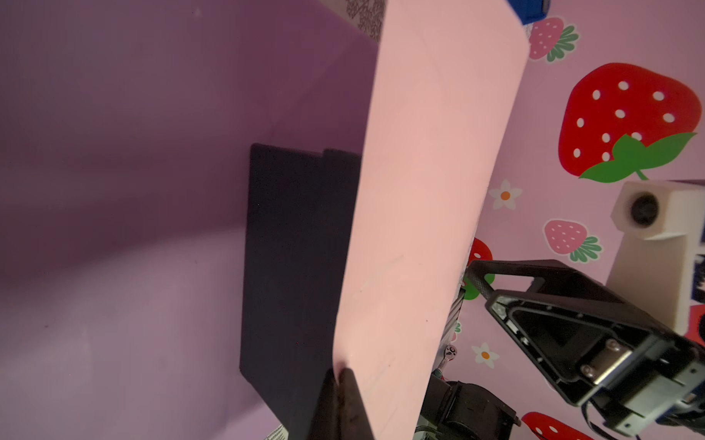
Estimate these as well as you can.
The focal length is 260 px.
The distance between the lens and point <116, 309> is 0.094 meters.
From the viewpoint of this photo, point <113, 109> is 0.081 meters away.
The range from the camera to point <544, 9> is 0.228 meters.
